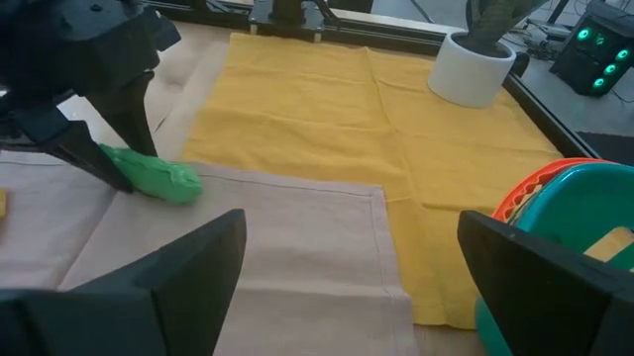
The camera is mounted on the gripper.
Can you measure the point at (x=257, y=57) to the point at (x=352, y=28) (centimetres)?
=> Roughly 20.8cm
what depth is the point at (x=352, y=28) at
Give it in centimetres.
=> Roughly 57.9cm
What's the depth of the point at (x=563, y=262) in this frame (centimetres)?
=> Roughly 6.8cm
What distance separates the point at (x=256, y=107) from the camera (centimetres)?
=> Roughly 37.9cm
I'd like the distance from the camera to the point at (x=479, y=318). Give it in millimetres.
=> Roughly 215mm
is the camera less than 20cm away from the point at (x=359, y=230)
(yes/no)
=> No
